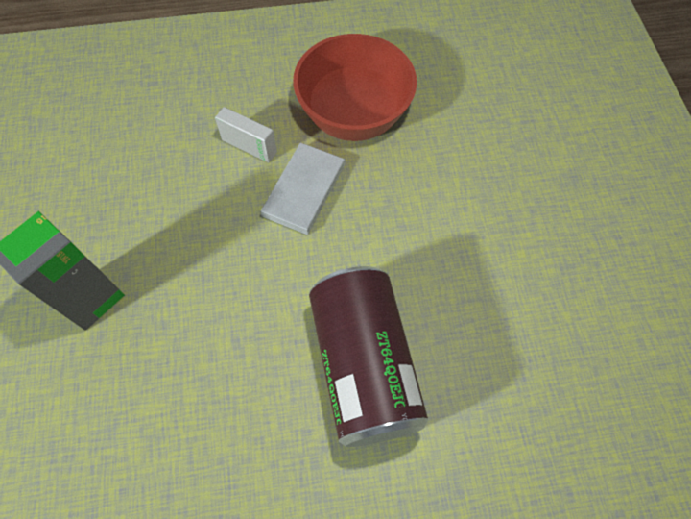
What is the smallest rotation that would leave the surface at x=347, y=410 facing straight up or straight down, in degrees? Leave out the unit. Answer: 45
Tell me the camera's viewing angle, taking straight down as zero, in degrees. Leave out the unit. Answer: 25
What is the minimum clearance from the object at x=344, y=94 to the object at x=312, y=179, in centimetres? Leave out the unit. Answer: 2.0
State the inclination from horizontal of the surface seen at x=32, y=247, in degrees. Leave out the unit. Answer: 0
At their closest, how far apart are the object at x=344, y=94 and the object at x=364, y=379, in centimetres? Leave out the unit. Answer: 14.5
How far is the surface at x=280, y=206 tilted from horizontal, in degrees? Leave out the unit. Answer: 0
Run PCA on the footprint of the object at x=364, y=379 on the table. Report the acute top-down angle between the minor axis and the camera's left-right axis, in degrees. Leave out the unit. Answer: 13
